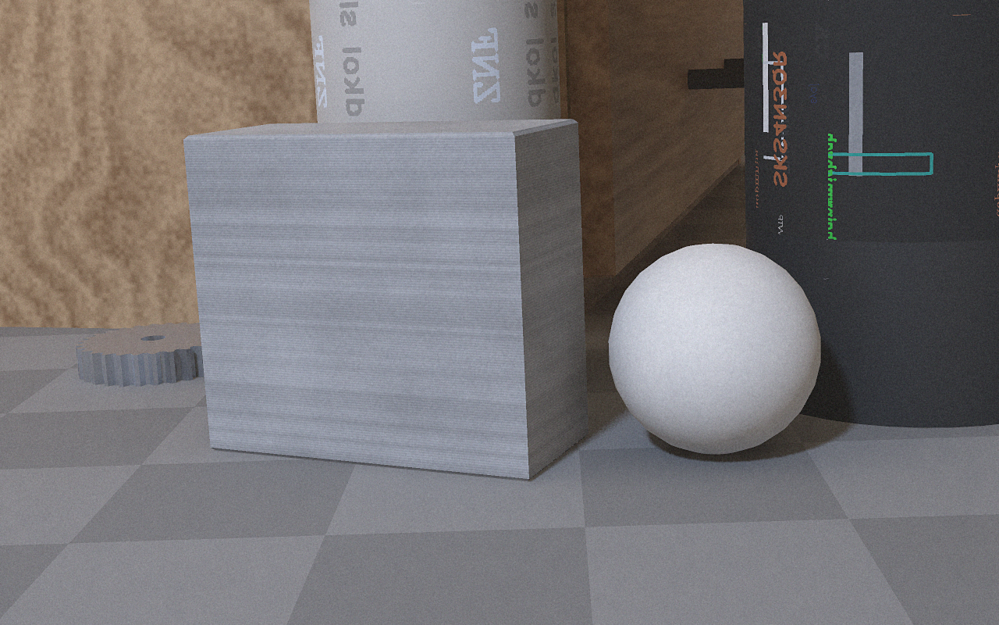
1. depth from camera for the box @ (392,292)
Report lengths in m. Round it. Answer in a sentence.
That's 0.28 m.
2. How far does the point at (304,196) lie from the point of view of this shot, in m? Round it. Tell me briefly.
Approximately 0.29 m.
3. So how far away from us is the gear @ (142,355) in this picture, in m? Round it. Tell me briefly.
0.37 m, roughly.
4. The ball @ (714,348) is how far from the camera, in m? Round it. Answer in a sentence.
Its depth is about 0.27 m.
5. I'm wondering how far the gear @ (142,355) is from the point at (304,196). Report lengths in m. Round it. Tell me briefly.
Roughly 0.11 m.
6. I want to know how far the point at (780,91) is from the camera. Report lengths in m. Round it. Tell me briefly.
Depth: 0.31 m.
